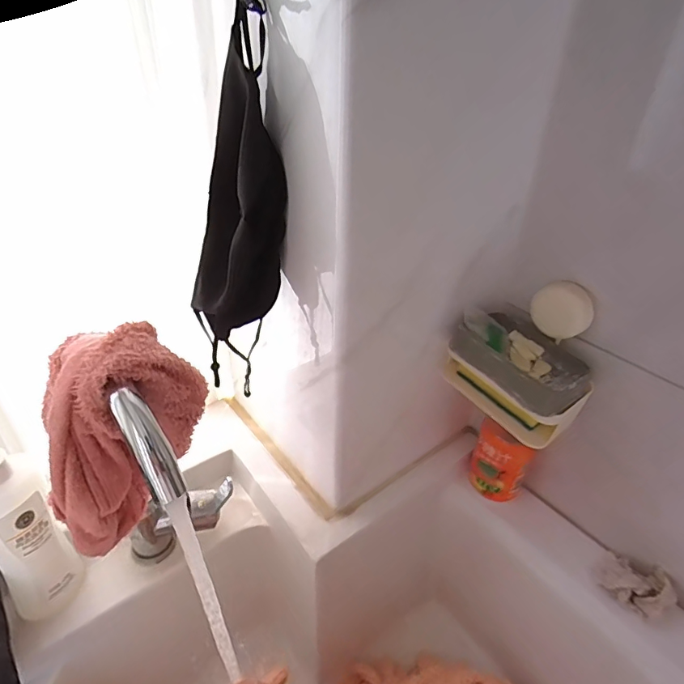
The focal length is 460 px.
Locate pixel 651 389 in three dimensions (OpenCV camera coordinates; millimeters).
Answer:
(287, 44, 430)

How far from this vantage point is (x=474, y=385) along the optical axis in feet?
1.619

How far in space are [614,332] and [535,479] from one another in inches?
9.10

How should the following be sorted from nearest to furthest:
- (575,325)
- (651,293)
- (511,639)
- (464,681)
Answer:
(651,293), (575,325), (464,681), (511,639)

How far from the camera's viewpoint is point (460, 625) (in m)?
0.634

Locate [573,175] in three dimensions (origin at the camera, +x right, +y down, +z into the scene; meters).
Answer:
(0.218, -0.158, 0.427)

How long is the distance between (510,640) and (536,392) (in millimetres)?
371

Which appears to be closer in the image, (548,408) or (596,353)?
(548,408)

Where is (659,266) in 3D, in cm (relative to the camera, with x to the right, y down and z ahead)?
(26.8, -6.4, 38.5)

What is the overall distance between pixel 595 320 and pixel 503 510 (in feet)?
0.849

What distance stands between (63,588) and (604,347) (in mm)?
586

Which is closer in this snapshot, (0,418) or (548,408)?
(548,408)

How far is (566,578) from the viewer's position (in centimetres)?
50.1

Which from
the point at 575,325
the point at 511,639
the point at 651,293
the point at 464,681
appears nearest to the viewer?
the point at 651,293

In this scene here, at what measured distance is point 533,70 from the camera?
1.408 ft

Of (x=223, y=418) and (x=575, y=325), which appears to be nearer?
(x=575, y=325)

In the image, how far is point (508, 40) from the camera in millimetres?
437

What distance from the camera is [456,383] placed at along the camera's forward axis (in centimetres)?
50.1

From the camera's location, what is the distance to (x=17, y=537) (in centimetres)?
40.8

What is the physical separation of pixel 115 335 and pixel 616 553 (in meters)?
0.545

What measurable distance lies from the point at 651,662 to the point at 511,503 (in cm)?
18.2

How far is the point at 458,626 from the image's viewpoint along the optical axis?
0.635m

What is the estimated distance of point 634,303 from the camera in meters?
0.411
